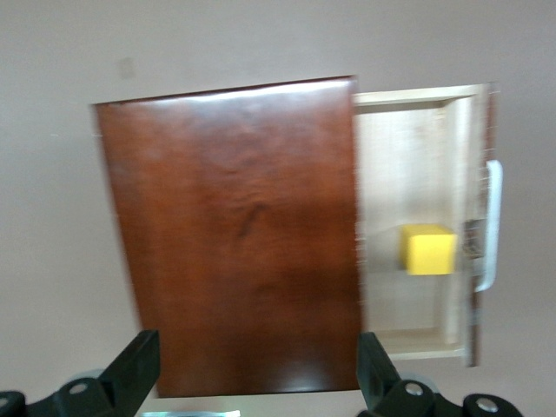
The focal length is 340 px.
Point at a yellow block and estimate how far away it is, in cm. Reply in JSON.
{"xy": [427, 245], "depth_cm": 38.6}
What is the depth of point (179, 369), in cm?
39.3
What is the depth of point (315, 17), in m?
0.484
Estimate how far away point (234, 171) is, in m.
0.334
